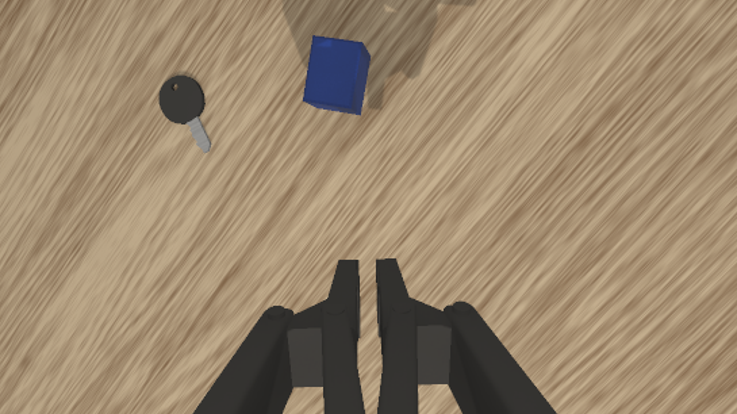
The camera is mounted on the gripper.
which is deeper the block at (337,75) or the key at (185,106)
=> key
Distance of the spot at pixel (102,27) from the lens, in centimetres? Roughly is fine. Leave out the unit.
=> 25
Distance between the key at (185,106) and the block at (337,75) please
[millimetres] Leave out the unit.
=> 94
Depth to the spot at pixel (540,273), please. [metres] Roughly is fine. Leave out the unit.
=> 0.23
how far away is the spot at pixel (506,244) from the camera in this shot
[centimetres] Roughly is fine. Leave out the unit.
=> 23
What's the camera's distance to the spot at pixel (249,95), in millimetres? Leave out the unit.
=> 242
